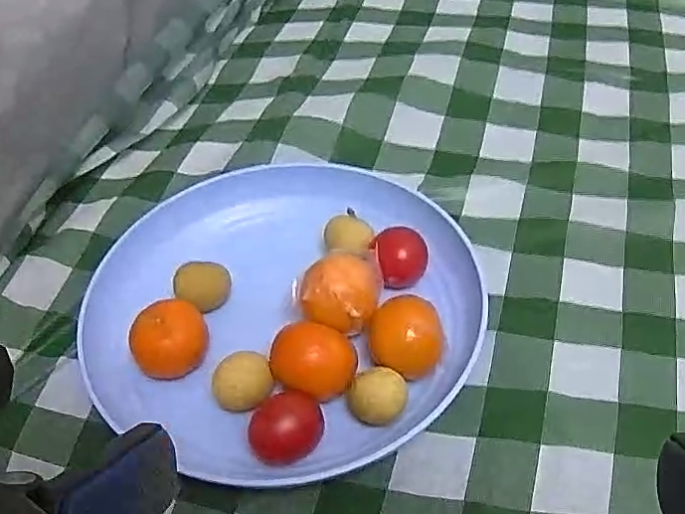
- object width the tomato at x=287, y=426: 0.034 m.
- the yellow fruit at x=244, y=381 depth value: 0.318 m.
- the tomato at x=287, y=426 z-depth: 0.299 m.
